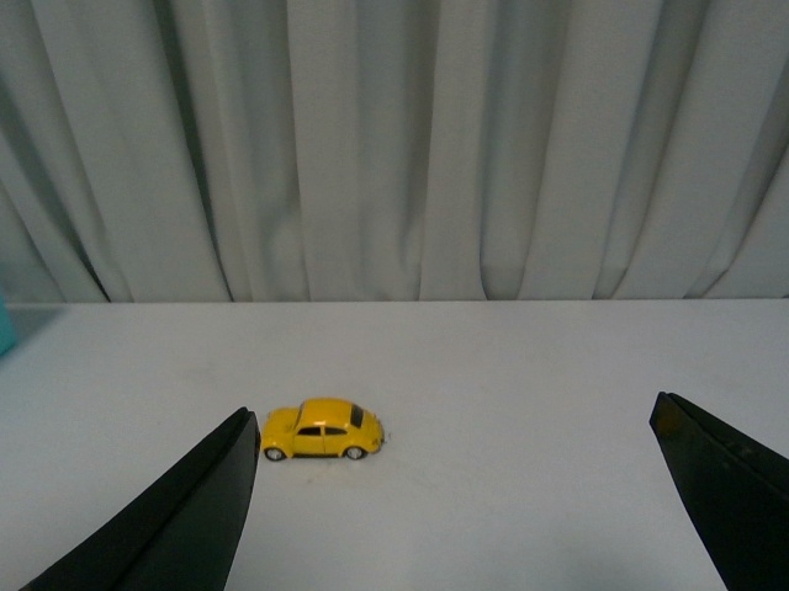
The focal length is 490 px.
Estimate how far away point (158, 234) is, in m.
0.55
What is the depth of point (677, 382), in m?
0.50
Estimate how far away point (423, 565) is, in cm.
33.1
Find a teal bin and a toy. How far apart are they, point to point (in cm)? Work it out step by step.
Teal bin: at (6, 331), depth ~ 57.9 cm
Toy: at (327, 425), depth ~ 37.4 cm
Gap in the image plane ~ 41.5 cm
Depth gap = 57.9 - 37.4 = 20.5 cm
Straight-line distance = sqrt(gap in the image plane**2 + depth gap**2) = sqrt(41.5**2 + 20.5**2) = 46.3 cm
